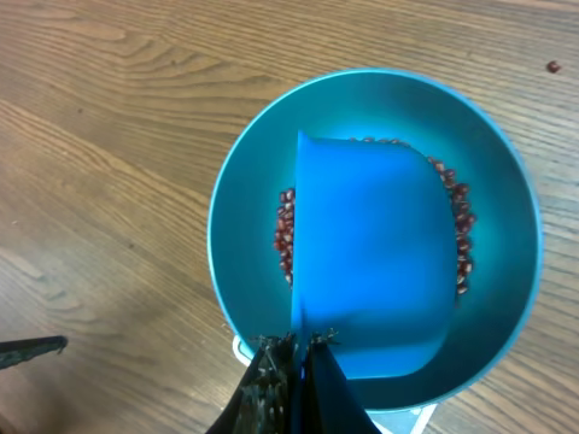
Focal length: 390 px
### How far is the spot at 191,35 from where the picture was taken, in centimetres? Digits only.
36.7

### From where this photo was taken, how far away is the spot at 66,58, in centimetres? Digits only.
44.4

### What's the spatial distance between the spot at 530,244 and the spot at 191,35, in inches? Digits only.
13.2

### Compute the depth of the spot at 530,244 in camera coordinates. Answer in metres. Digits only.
0.159

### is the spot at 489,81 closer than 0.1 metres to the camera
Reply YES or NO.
NO

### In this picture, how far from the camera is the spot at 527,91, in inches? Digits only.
9.6

